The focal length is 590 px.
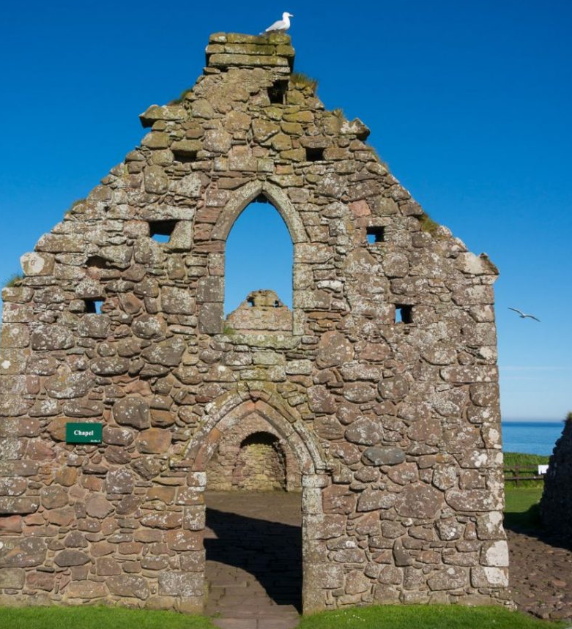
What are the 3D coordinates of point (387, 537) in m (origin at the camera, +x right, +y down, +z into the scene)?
(1.30, 2.87, 7.60)

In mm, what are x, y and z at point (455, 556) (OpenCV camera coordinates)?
(2184, 3109, 7646)

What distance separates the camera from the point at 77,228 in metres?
7.92

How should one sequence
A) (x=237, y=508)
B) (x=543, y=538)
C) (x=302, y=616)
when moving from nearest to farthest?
(x=302, y=616), (x=543, y=538), (x=237, y=508)

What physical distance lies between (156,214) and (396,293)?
3.44m

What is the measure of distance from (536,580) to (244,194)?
7556 mm

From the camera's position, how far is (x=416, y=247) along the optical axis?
8222 millimetres

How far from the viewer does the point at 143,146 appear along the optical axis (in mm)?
8148

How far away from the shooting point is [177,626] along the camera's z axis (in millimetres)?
6850

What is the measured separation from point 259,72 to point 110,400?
504 centimetres

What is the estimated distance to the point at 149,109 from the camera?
8228 mm

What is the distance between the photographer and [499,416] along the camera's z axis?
8.01 meters

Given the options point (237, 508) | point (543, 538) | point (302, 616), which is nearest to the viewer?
point (302, 616)

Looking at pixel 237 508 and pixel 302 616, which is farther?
pixel 237 508

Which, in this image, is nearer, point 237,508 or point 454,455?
point 454,455

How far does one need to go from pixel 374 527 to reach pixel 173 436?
112 inches

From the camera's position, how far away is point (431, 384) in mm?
7966

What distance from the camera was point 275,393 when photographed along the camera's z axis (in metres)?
7.77

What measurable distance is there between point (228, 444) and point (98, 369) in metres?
13.4

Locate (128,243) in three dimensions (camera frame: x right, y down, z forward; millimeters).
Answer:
(-2128, -960, 7948)

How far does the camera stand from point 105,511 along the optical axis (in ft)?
24.3

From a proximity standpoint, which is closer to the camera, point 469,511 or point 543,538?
point 469,511

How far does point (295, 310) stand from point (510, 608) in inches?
185
